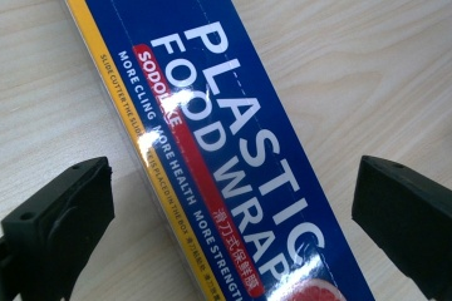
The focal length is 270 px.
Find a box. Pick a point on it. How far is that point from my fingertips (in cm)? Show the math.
Where the fingertips would meet: pixel (230, 166), depth: about 11.2 cm
Box: pixel (222, 144), depth: about 8.6 cm
Forward = object depth - fingertip depth = 8.6 - 11.2 = -2.6 cm
Right of the fingertips: about -0.5 cm
Down from the fingertips: about -0.8 cm
Straight-line distance = sqrt(forward^2 + right^2 + down^2) = sqrt((-2.6)^2 + (-0.5)^2 + (-0.8)^2) = 2.8 cm
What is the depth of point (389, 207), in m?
0.076
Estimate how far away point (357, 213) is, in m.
0.090
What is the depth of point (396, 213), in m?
0.074
